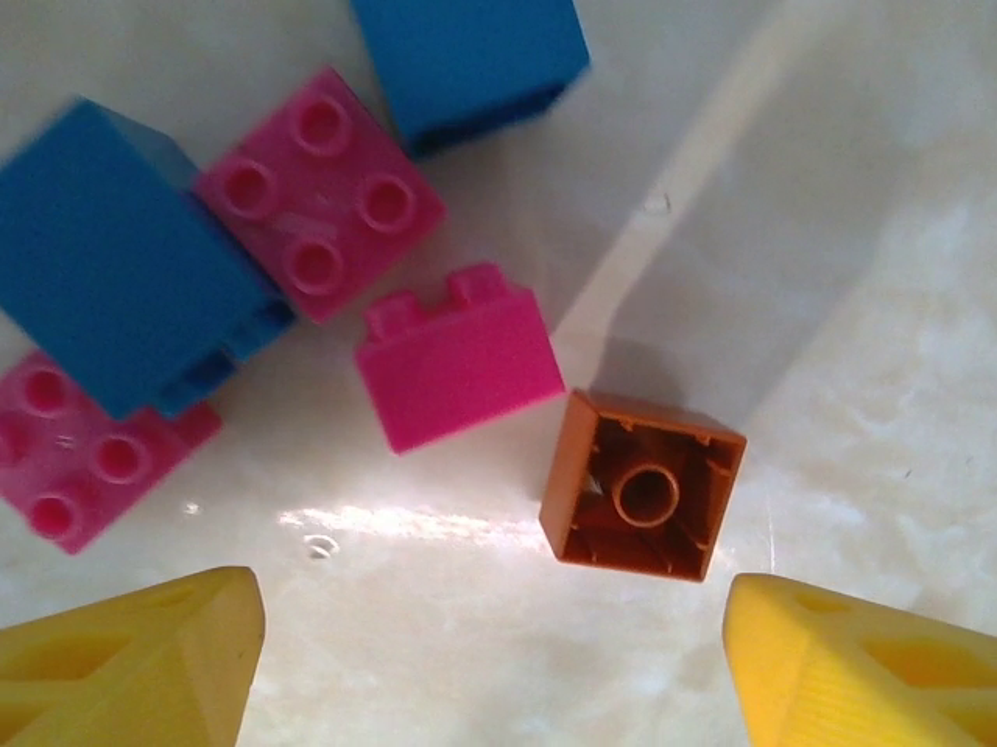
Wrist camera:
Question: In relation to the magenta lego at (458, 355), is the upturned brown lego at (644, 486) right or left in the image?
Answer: right

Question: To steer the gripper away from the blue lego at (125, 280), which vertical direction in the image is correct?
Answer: down

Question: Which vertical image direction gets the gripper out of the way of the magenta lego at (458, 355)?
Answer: down

